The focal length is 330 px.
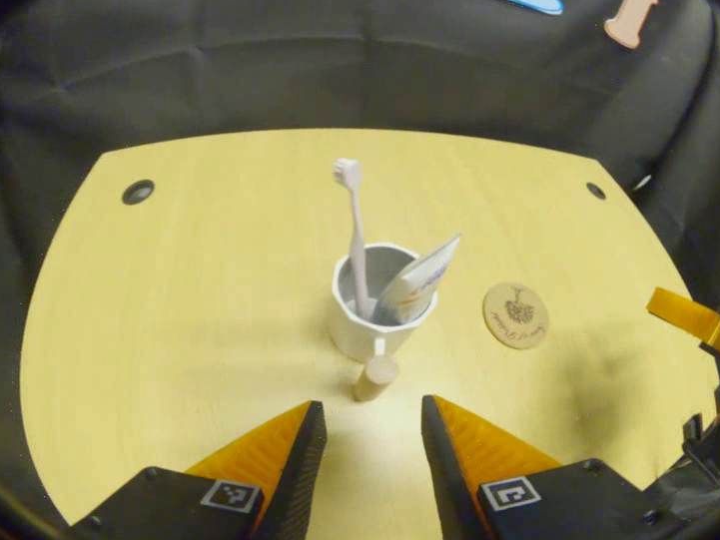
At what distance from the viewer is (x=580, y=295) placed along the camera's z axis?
1.334ft

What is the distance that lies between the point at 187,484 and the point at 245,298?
301mm

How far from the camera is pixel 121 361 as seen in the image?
281 millimetres

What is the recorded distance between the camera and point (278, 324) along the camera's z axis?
0.339 metres

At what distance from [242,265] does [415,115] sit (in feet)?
1.670

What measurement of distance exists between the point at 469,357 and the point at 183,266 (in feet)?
1.224

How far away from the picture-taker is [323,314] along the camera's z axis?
1.161 ft

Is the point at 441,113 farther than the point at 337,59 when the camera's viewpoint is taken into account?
Yes

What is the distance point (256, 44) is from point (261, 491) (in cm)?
67.2

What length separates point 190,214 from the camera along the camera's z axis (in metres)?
0.415

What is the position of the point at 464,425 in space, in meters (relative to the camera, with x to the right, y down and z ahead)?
(0.044, 0.075, 0.116)

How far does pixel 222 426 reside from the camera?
266 millimetres

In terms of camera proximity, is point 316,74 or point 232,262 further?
point 316,74

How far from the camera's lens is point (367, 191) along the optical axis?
0.478 meters

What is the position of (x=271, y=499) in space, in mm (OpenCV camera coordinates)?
(-27, 77, 69)

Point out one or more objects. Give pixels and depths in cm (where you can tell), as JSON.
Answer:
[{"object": "smooth pale wooden desktop", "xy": [174, 301], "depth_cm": 33.6}, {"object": "upright toothbrush", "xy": [358, 260]}, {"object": "white cup", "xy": [372, 333], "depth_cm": 23.7}, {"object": "round wooden coaster", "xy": [515, 314], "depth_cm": 37.6}, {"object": "leaning toothpaste", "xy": [414, 281]}]

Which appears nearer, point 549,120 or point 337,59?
point 337,59

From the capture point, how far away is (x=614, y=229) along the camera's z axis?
517 millimetres
